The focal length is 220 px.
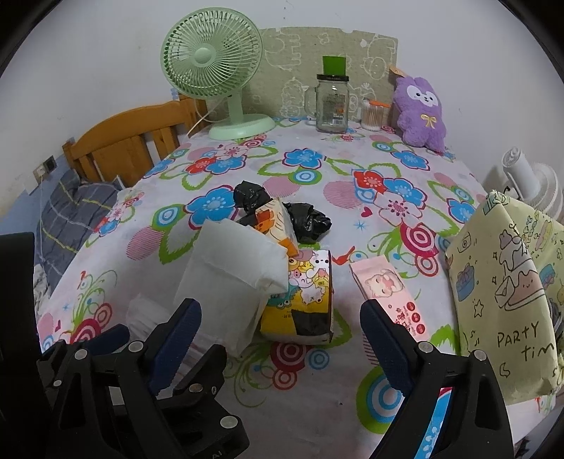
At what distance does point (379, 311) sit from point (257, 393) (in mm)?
100

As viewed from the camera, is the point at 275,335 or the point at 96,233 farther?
the point at 96,233

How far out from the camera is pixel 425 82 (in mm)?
358

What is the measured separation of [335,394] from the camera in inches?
4.71

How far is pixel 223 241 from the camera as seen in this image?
0.150 metres

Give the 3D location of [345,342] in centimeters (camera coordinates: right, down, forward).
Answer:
(4.9, 7.5, 14.6)

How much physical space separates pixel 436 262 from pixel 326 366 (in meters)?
0.157

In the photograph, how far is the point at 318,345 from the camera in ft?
0.482

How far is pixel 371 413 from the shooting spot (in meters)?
0.105

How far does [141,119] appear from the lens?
561 millimetres

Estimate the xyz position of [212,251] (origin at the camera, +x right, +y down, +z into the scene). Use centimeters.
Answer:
(-4.9, 0.7, 15.1)

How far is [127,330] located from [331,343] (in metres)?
0.174

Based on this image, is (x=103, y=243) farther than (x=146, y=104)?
No

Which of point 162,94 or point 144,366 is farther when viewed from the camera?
point 162,94

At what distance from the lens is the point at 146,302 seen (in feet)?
0.562

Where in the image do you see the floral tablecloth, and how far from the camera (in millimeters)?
[317,177], 304 millimeters

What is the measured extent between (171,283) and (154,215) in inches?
5.14

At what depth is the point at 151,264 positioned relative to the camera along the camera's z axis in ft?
0.690
